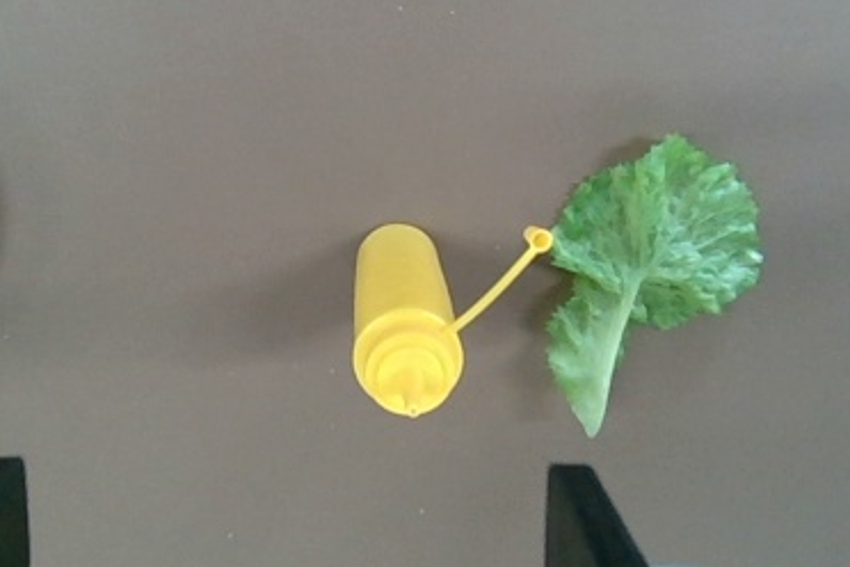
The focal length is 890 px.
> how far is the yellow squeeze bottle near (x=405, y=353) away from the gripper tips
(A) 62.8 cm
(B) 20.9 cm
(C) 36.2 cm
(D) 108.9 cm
B
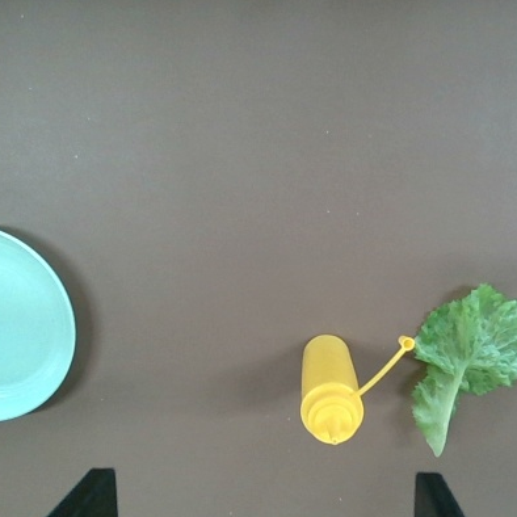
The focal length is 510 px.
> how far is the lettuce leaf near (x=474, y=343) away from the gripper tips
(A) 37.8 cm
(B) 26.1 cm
A
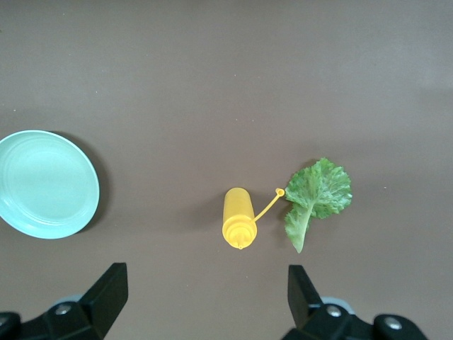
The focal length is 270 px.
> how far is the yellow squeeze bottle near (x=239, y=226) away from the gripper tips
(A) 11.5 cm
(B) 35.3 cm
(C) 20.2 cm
C
